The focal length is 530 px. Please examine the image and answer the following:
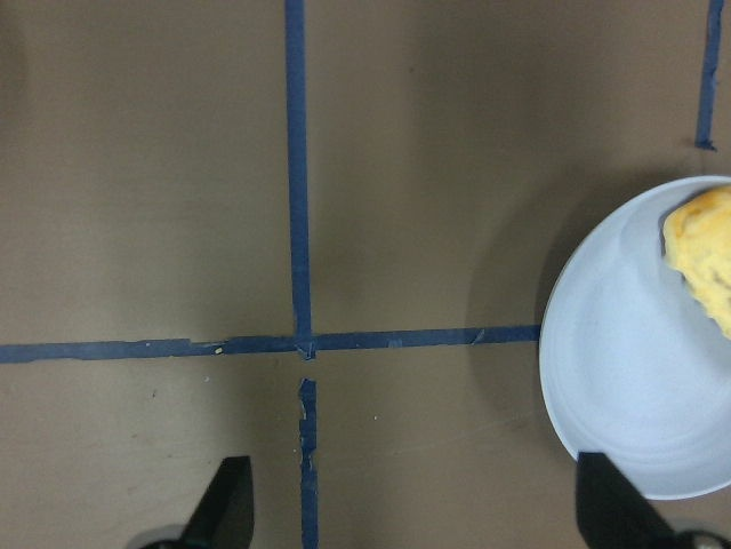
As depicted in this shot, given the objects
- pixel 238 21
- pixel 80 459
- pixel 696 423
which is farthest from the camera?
pixel 696 423

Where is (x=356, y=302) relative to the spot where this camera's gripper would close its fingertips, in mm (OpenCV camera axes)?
(-20, -42, 147)

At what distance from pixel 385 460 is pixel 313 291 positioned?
11.6 cm

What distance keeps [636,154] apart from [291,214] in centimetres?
21.0

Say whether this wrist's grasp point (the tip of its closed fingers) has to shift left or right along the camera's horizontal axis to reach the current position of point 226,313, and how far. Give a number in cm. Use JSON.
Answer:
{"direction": "left", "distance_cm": 9.3}

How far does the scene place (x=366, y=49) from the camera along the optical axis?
284 millimetres

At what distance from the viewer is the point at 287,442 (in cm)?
31.5

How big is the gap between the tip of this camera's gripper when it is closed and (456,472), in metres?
0.193

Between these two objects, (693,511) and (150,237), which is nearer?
(150,237)

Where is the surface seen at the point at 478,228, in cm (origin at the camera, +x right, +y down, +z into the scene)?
(6.3, -2.7, 31.1)

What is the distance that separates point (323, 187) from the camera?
29.3 centimetres

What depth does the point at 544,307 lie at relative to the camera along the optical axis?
1.073 feet

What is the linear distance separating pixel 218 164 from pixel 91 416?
15.8cm

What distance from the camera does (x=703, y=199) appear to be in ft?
0.995

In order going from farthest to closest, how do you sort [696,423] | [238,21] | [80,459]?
[696,423]
[80,459]
[238,21]

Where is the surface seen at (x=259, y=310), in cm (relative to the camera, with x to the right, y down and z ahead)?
(-6.3, 2.1, 29.9)

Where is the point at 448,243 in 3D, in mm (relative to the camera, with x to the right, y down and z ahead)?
(46, -18, 310)

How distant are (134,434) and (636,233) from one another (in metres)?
0.319

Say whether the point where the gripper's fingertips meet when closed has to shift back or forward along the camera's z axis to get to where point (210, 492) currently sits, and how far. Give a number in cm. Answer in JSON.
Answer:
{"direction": "back", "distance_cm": 3.4}

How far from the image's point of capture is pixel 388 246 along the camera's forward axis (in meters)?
0.305

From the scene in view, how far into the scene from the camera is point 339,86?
0.286m

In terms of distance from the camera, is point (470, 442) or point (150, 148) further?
point (470, 442)

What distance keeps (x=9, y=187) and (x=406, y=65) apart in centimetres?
21.6

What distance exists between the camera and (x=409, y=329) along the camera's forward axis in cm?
31.5

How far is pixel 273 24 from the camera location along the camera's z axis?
275 mm

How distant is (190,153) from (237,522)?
0.669ft

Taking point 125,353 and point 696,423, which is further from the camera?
point 696,423
